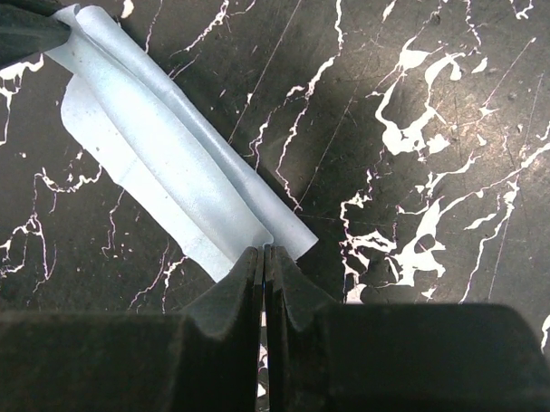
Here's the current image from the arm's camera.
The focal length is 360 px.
Distance from camera to point <290, 284>: does it exceed 0.2 metres?
A. No B. Yes
A.
Which one is closer to the lens, point <171, 240> or point <265, 224>, in this image?
A. point <265, 224> B. point <171, 240>
A.
i need the depth for point <330, 274>
A. 0.077 metres B. 0.165 metres
B.
i need the depth for point <525, 302>
A. 0.595 metres B. 0.145 metres C. 1.205 metres D. 0.294 metres
B.
Tell me the distance between the camera and point <230, 105>.
A. 0.158 metres B. 0.342 metres C. 0.073 metres D. 0.743 metres
A.
Need depth of point <203, 239> from the camera.
A. 0.177 metres B. 0.463 metres C. 0.287 metres D. 0.749 metres
A.
